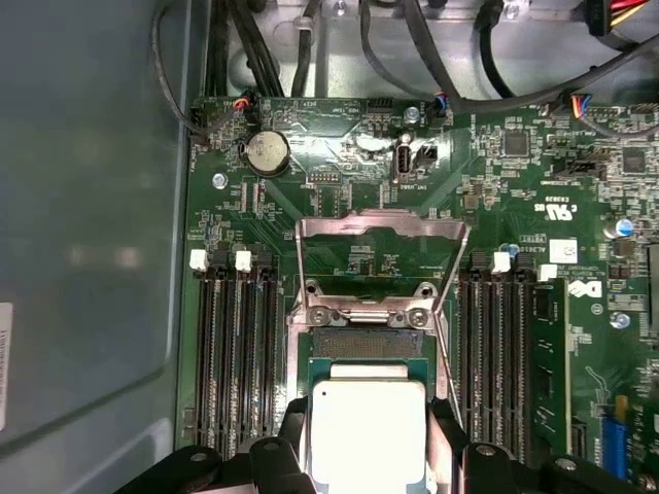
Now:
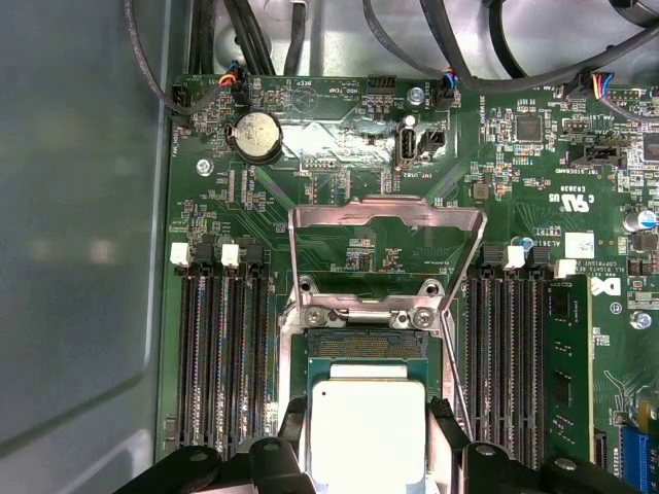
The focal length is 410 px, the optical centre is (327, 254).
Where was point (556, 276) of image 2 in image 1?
[539, 279]
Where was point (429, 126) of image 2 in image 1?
[424, 142]
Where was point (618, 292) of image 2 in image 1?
[599, 294]
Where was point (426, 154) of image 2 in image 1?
[421, 168]
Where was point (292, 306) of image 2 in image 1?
[299, 306]
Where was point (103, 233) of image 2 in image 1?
[133, 241]
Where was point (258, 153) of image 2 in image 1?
[268, 168]
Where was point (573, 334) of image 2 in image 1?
[553, 333]
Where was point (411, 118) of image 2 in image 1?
[407, 136]
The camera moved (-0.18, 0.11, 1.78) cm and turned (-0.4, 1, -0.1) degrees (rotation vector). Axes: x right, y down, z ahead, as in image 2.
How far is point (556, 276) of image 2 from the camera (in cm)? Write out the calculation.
In image 1: (539, 279)
Lens distortion: small
Corrected for the turn = (539, 279) rotated by (0.4, -1, 0.1) degrees = (530, 276)
Disparity in x = 530 - 556 = -26 px
Pixels from centre = 530 - 327 = 203 px
Depth = (focal length · move right - pixels from centre · move ahead) / disparity = (410 · (-0.18) - 203 · 1.78) / (-26) = (-73.8 - 361.34) / (-26) = -435.14 / (-26) = 16.7 cm
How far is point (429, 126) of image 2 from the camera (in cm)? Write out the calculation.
In image 1: (424, 142)
Lens distortion: small
Corrected for the turn = (424, 142) rotated by (0.4, -1, 0.1) degrees = (417, 140)
Disparity in y = 140 - 126 = 14 px
Pixels from centre = 140 - 254 = -114 px
Depth = (focal length · move down - pixels from centre · move ahead) / disparity = (410 · 0.11 - (-114) · 1.78) / 14 = (45.1 - (-202.92)) / 14 = 248.02 / 14 = 17.7 cm
